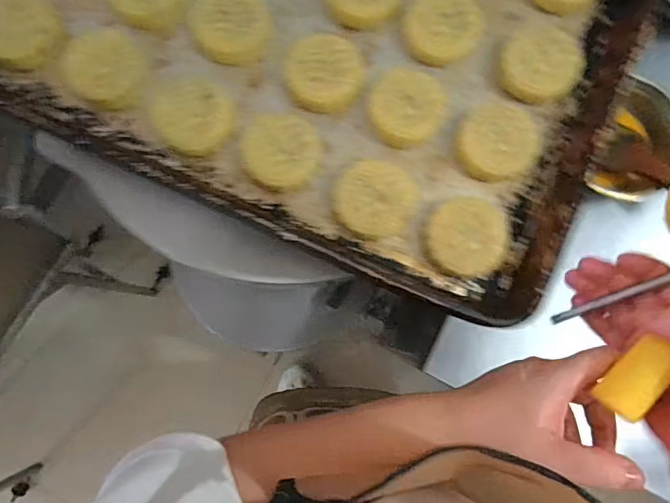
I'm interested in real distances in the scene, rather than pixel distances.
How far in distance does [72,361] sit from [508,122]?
150.1cm

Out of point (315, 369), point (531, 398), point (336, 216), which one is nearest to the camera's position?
point (531, 398)

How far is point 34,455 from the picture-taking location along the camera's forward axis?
1386mm

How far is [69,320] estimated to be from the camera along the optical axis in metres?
1.419

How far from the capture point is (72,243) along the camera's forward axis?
100.4cm

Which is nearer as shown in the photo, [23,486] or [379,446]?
[379,446]

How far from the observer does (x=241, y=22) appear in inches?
16.45

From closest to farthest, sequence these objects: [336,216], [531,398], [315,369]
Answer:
[531,398], [336,216], [315,369]

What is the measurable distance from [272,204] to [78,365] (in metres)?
1.337

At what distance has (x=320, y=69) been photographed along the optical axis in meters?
0.413

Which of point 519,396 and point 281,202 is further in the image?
point 281,202

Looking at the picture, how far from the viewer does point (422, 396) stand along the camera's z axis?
1.096ft

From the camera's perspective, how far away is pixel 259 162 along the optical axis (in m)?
0.394

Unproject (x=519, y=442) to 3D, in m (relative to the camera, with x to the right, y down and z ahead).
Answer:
(0.120, 0.124, 0.303)

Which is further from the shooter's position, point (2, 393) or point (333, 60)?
point (2, 393)

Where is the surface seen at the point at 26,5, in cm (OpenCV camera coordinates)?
(-27.6, -22.0, 40.7)

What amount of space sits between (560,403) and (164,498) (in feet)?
0.835

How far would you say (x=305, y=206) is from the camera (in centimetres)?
41.6

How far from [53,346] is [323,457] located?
1.381 m

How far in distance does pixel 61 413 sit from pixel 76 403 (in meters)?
0.045

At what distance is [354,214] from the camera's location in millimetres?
389

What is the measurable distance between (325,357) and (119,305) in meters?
0.653

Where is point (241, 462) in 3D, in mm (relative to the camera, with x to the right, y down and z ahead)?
(-62, 140, 308)
